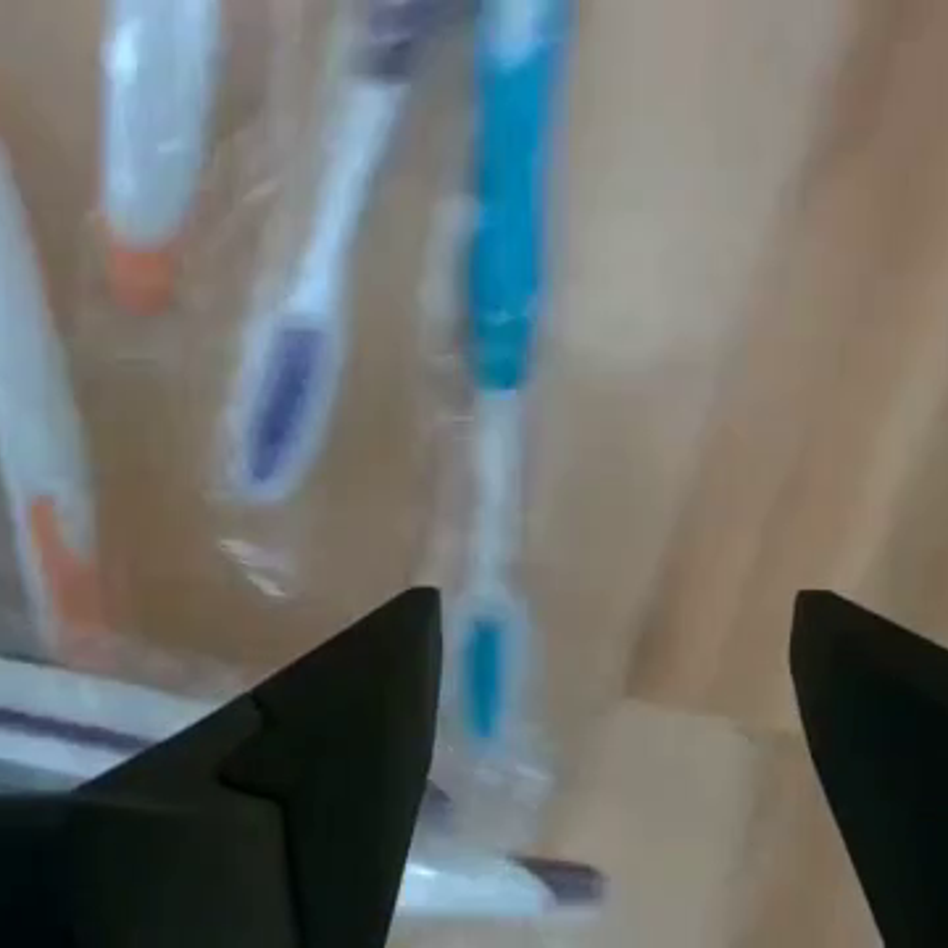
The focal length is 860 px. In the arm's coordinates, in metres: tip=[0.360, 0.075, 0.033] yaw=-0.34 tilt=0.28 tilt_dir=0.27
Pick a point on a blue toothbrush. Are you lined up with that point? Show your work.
Blue toothbrush: pixel (496, 290)
Where the gripper would land: (537, 531)
Error right in the image ≈ -0.009 m
Error up in the image ≈ 0.043 m
Image right, in the arm's axes = (cos(yaw), sin(yaw)) = (cos(-0.34), sin(-0.34)) = (0.943, -0.333)
Image up, in the arm's axes = (-sin(yaw), cos(yaw)) = (0.333, 0.943)
Move = error right * image right + error up * image up = -0.009 * (0.943, -0.333) + 0.043 * (0.333, 0.943) = (0.006, 0.044) m
Target = tip + move = (0.360, 0.075) + (0.006, 0.044) = (0.366, 0.119) m
Length of the move = sqrt(0.006^2 + 0.044^2) = 0.044 m
Lined up (within 0.02 m)? 0.044 >= 0.02, so no
